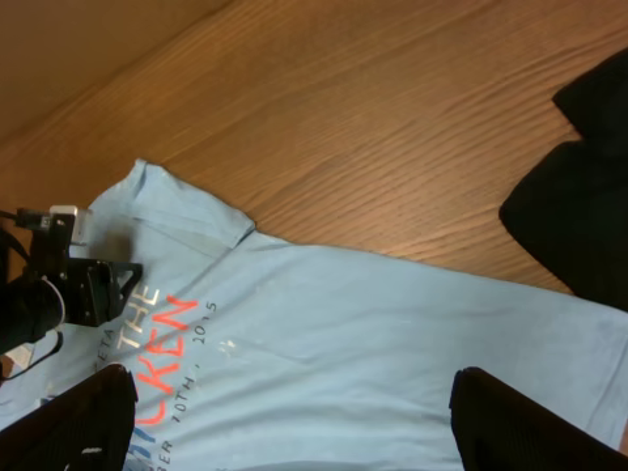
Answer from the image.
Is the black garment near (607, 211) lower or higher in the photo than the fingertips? higher
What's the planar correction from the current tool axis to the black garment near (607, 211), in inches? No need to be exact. right by 12 in, down by 3 in
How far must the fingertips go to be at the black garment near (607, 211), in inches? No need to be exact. 17 in
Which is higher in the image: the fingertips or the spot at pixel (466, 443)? the fingertips
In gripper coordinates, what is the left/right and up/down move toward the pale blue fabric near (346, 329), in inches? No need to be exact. right by 2 in, down by 9 in
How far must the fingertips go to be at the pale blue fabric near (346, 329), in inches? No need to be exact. 15 in
